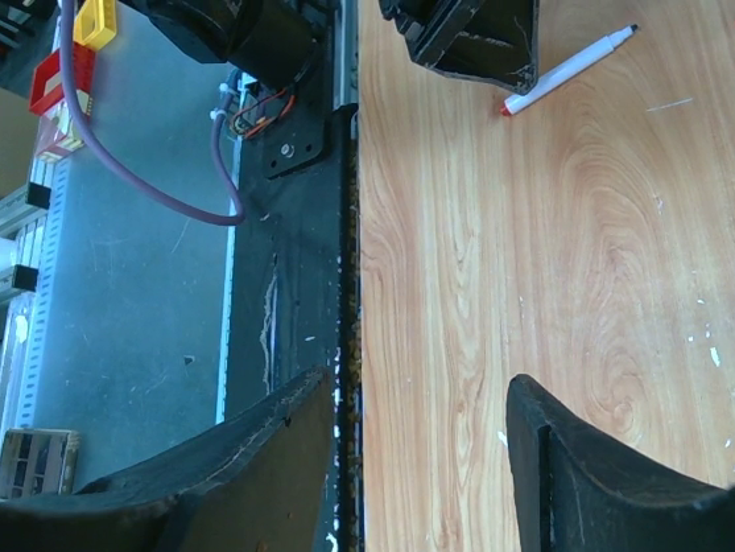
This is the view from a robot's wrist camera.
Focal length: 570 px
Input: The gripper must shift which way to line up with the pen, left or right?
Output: Right.
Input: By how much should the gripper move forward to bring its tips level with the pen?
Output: 237 mm.
